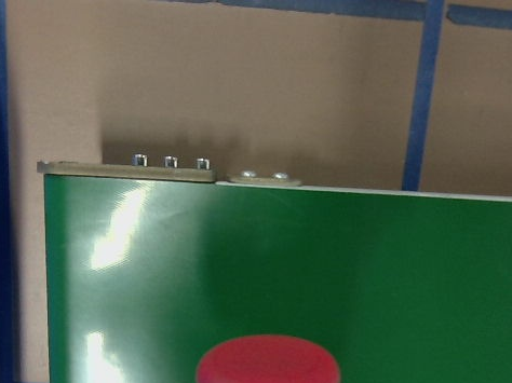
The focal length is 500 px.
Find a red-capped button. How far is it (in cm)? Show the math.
Position in the image: (268, 377)
Opposite edges: (197, 377), (339, 377)
Size in the image = 339 - 197 = 142 px
Physical size ≈ 4.2 cm
Distance from the camera = focal length * physical size / size in the image = 500 * 4.2 / 142 = 14.8 cm
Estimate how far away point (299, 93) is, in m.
0.283
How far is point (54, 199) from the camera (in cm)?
22.7
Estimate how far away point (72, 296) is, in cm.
23.7
